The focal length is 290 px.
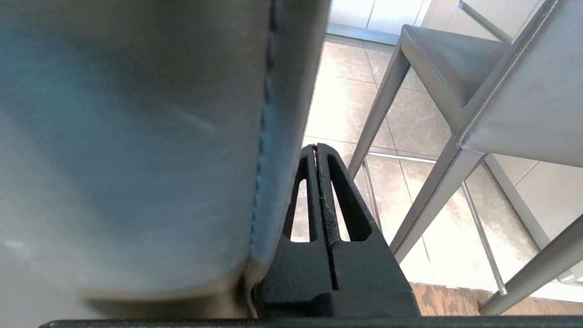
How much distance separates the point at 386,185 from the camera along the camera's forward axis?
114.5 centimetres

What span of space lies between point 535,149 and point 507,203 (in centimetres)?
91.6

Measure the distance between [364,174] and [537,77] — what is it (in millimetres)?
827

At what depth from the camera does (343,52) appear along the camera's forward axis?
6.608ft

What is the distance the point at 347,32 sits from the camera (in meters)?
2.153

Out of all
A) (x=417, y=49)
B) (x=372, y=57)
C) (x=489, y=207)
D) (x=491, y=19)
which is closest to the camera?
(x=417, y=49)

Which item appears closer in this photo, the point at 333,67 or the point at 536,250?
the point at 536,250

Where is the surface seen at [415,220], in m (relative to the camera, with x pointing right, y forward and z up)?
(0.234, 0.566, -0.109)

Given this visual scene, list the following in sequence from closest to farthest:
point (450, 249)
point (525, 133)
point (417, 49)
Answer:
point (525, 133) < point (417, 49) < point (450, 249)

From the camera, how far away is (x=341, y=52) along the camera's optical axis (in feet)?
6.558

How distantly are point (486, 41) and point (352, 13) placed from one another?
1578 mm

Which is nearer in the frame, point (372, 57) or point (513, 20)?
point (513, 20)

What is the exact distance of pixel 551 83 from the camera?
1.172 ft

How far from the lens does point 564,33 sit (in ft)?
1.046

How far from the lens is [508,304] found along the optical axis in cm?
75.2

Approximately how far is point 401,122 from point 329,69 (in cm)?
57.4

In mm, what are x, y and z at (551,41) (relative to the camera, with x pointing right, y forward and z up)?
(287, 326, 137)

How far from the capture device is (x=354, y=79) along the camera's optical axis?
69.12 inches

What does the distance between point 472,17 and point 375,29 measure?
2.473 feet

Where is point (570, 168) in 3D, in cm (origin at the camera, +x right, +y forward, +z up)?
(84.9, 89.6, -1.4)

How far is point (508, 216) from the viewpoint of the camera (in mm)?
1124

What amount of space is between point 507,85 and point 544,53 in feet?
0.156

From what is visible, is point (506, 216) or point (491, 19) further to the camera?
point (491, 19)
